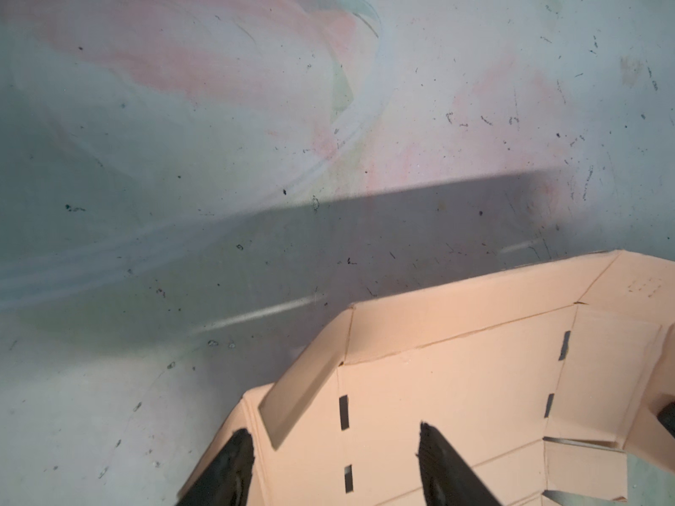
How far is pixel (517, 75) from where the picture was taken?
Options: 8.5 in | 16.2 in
8.5 in
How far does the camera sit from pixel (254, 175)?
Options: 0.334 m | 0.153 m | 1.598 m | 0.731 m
0.153 m
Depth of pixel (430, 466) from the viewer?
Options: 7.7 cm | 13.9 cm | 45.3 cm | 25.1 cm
7.7 cm
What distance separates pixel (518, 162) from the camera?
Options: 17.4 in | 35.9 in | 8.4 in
8.4 in
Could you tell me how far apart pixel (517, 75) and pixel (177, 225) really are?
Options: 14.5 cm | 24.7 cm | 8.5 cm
24.7 cm
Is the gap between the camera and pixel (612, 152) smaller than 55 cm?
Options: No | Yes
Yes
